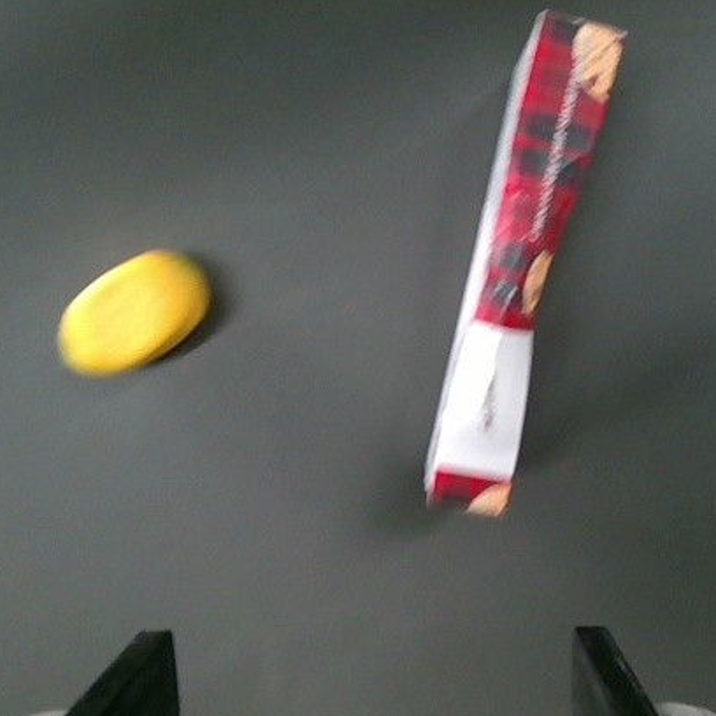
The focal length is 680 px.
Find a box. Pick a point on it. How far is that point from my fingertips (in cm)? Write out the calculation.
Where the fingertips would meet: pixel (368, 630), depth ≈ 16.3 cm
Box: pixel (520, 264), depth ≈ 31.2 cm
Forward = object depth - fingertip depth = 31.2 - 16.3 = 14.9 cm
Right of the fingertips ≈ 5.9 cm
Down from the fingertips ≈ -12.1 cm
Total distance = sqrt(forward^2 + right^2 + down^2) = sqrt(14.9^2 + 5.9^2 + (-12.1)^2) = 20.1 cm
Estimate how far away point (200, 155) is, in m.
0.375
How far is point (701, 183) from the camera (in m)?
0.380
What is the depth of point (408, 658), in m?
0.429
